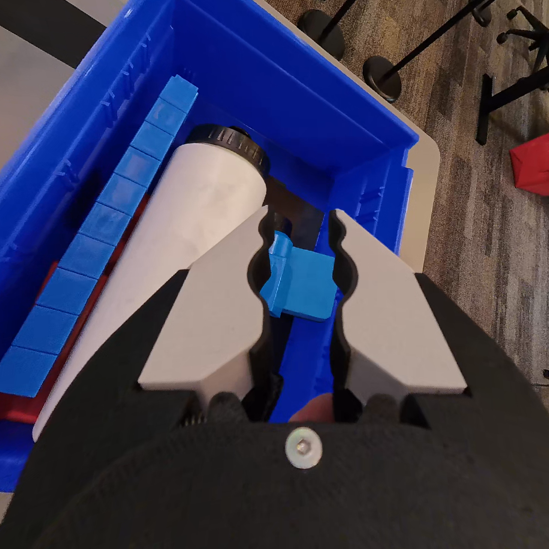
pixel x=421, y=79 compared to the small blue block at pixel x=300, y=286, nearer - The small blue block at pixel x=300, y=286
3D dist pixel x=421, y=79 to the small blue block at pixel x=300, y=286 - 74.4 inches
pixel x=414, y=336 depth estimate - 2.9 inches
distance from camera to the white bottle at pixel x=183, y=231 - 7.3 inches
